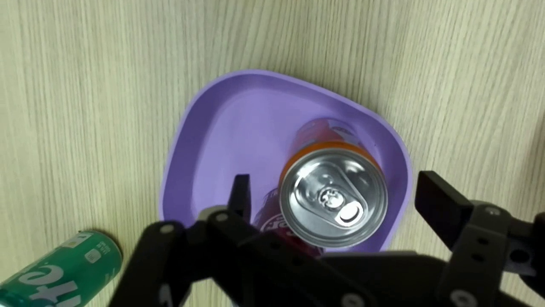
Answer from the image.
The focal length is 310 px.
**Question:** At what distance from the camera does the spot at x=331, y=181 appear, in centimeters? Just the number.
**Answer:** 15.2

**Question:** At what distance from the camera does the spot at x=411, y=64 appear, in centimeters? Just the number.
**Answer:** 23.5

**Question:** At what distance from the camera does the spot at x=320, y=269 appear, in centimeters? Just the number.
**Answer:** 7.9

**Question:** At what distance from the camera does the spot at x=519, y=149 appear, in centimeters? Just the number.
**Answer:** 24.0

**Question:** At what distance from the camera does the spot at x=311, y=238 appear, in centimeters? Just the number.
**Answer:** 16.2

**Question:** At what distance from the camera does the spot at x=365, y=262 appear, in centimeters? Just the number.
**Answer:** 9.1

